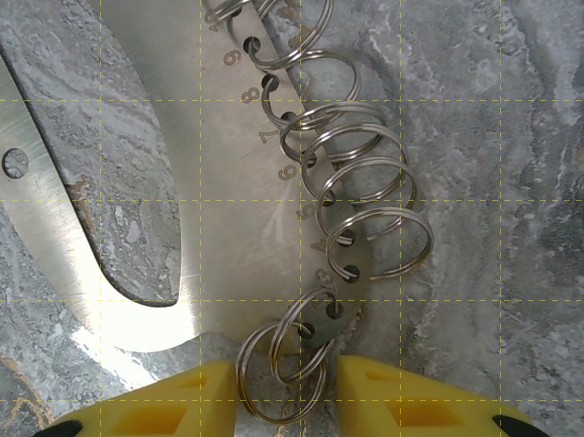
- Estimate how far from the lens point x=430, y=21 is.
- Approx. 9.2 cm
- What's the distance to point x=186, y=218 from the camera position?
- Approx. 9.9 cm
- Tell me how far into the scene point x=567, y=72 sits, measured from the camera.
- Approx. 8.9 cm
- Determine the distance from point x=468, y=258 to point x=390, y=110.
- Approx. 3.9 cm
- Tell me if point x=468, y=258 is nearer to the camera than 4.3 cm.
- No
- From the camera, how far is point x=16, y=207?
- Approx. 10.4 cm
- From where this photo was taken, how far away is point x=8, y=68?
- Approx. 10.4 cm
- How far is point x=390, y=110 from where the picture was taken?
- Approx. 9.3 cm
